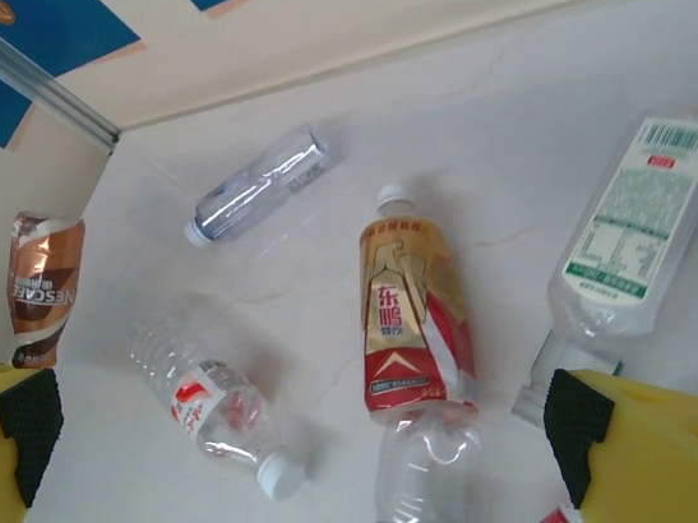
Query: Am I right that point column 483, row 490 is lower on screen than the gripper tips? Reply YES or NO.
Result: YES
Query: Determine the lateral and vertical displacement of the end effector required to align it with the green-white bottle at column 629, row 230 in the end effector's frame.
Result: 0.181 m right, 0.058 m down
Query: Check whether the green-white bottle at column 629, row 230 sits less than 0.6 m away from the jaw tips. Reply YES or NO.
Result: YES
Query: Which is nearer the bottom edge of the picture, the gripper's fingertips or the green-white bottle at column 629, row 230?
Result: the gripper's fingertips
